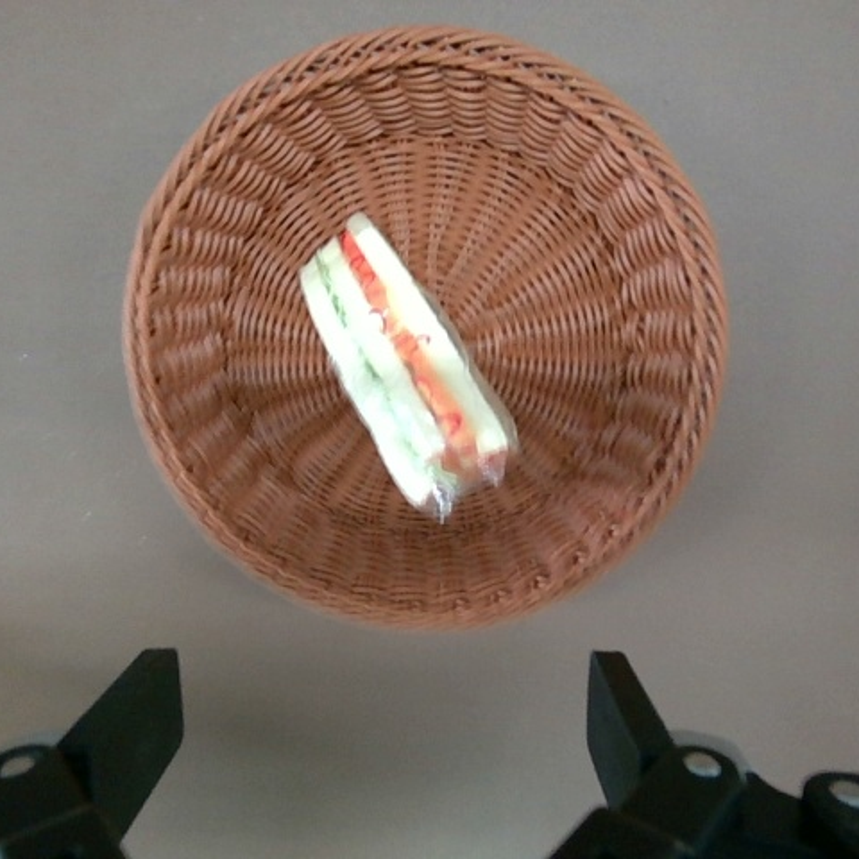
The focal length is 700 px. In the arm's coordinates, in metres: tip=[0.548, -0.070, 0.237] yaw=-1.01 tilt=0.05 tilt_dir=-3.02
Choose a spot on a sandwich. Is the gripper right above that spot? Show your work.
Sandwich: at (407, 367)
Spot straight below the gripper: (415, 508)
Error right in the image ≈ -0.005 m
Error up in the image ≈ 0.053 m
Image right, in the arm's axes = (cos(yaw), sin(yaw)) = (cos(-1.01), sin(-1.01)) = (0.532, -0.847)
Image up, in the arm's axes = (-sin(yaw), cos(yaw)) = (0.847, 0.532)
Move = error right × image right + error up × image up = -0.005 × (0.532, -0.847) + 0.053 × (0.847, 0.532) = (0.042, 0.032) m
Goal = tip + move = (0.548, -0.070) + (0.042, 0.032) = (0.590, -0.038) m
Length of the move = √(0.042² + 0.032²) = 0.053 m
Lined up (within 0.02 m)? 0.053 ≥ 0.02, so no
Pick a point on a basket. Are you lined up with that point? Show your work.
Basket: at (222, 233)
Spot straight below the gripper: (415, 508)
Error right in the image ≈ -0.102 m
Error up in the image ≈ 0.115 m
Image right, in the arm's axes = (cos(yaw), sin(yaw)) = (cos(-1.01), sin(-1.01)) = (0.532, -0.847)
Image up, in the arm's axes = (-sin(yaw), cos(yaw)) = (0.847, 0.532)
Move = error right × image right + error up × image up = -0.102 × (0.532, -0.847) + 0.115 × (0.847, 0.532) = (0.043, 0.148) m
Goal = tip + move = (0.548, -0.070) + (0.043, 0.148) = (0.591, 0.078) m
Length of the move = √(0.043² + 0.148²) = 0.154 m
Lined up (within 0.02 m)? 0.154 ≥ 0.02, so no
